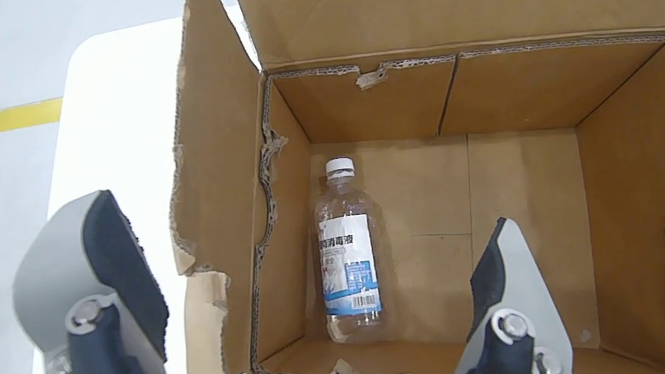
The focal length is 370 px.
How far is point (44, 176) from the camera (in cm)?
127.0
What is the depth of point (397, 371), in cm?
25.9
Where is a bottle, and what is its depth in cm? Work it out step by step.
Pixel: (344, 210)
Edge pixels: (320, 252), (374, 247)
Span in the image = sqrt((374 - 320)**2 + (252 - 247)**2) = 54 px
Actual span ~ 5.2 cm
Distance from the camera = focal length * actual span / span in the image = 370 * 5.2 / 54 = 35.6 cm
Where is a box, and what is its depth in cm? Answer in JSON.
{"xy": [471, 18], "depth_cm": 25.2}
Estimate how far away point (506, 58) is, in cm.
27.3
